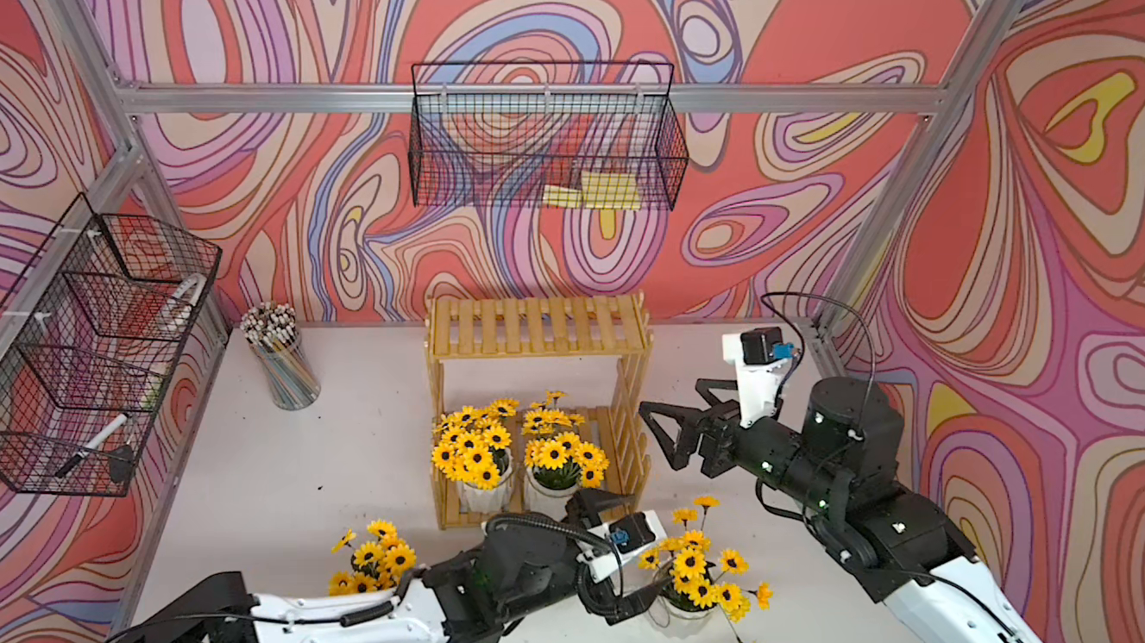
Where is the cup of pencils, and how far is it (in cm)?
(280, 330), 96.4 cm
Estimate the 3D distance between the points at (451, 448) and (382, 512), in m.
0.209
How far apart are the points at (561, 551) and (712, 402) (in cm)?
26.5
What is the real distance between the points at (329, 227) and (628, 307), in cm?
55.8
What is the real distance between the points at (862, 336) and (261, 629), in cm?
113.8
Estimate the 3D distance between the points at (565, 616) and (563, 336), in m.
0.387
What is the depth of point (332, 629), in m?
0.490
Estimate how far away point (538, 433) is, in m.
0.864
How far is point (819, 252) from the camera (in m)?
1.162
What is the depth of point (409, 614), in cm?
54.7
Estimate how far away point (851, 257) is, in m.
1.158
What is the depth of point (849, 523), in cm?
51.5
